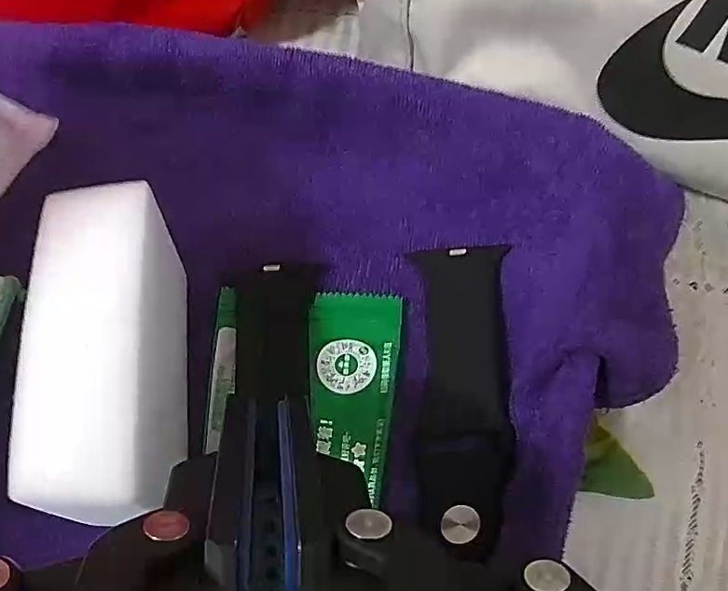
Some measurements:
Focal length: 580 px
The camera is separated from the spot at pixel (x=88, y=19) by 21 centimetres.
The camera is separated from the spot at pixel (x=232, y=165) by 19 centimetres.
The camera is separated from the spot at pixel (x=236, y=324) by 17 centimetres.
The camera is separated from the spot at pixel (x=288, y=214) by 19 centimetres.
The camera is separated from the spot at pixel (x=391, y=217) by 18 centimetres.
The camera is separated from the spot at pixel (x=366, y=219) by 18 centimetres.
